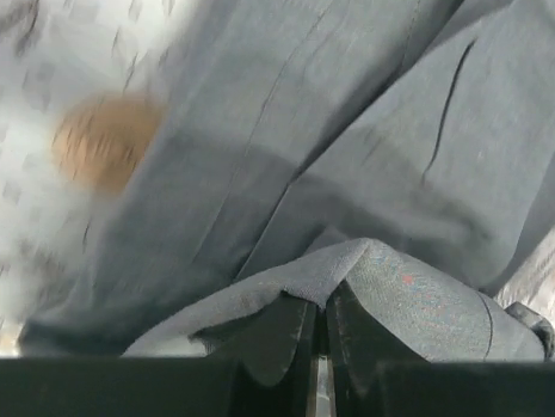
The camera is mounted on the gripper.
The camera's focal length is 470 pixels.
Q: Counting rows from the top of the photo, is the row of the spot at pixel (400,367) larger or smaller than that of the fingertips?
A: Larger
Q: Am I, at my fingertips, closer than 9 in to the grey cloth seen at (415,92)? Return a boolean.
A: True
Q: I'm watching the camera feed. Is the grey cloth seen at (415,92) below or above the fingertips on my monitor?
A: Above
